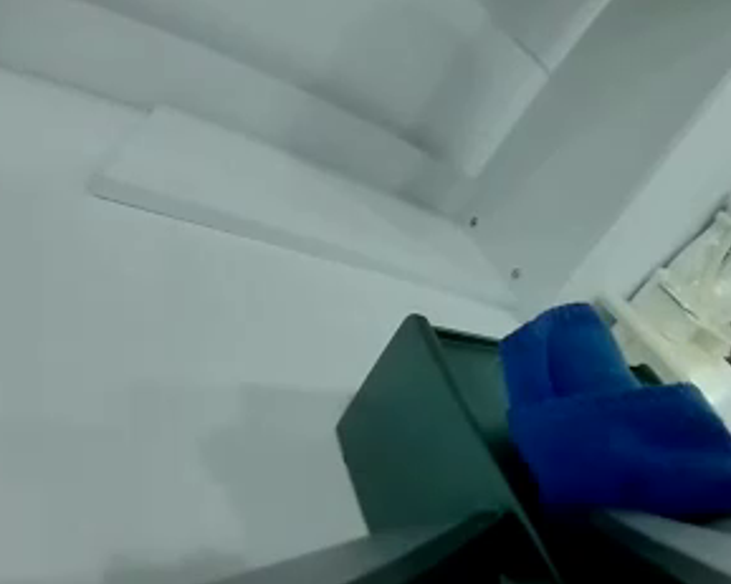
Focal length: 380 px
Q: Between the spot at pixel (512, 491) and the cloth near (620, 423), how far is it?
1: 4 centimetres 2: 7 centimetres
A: 1
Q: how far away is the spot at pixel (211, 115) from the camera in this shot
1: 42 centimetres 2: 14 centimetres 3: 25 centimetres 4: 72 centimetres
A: 1
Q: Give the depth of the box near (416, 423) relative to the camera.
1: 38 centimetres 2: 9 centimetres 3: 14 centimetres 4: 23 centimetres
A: 3
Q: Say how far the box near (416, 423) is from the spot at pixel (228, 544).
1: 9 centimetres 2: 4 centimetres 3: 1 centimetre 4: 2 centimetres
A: 1
